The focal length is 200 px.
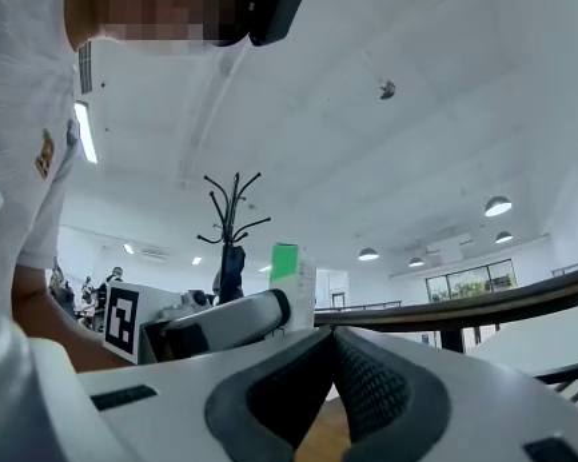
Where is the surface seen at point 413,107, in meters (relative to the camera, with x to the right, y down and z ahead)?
(2.058, -2.159, 2.691)

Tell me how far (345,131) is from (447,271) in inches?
284.04

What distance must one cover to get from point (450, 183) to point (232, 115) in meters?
5.301

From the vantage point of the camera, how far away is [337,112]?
304.3 centimetres

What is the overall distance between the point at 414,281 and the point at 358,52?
812.8 cm

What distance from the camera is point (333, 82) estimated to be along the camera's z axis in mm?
2561

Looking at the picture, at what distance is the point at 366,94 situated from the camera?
2.652 m

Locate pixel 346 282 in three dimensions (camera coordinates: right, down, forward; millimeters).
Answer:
(2214, 2052, 7573)

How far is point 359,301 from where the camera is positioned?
726.6 centimetres

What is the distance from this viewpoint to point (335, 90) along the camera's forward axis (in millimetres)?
2674

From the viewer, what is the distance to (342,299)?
24.561ft

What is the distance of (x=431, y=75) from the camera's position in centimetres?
209.9

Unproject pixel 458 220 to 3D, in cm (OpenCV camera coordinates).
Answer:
(584.2, -32.0, 546.5)

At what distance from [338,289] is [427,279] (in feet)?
12.580

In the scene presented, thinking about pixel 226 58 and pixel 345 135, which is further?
pixel 345 135

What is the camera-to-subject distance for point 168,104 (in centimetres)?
288.2

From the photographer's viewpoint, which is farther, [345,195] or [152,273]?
[152,273]

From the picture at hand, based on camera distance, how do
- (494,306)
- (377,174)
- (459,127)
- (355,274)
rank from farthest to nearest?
(355,274) → (377,174) → (459,127) → (494,306)

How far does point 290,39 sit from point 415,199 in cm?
485.7

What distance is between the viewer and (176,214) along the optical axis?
19.355ft

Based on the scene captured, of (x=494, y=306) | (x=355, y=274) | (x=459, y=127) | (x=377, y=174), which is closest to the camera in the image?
(x=494, y=306)

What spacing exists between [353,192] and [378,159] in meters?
1.234

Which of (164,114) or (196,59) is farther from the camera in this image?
(164,114)
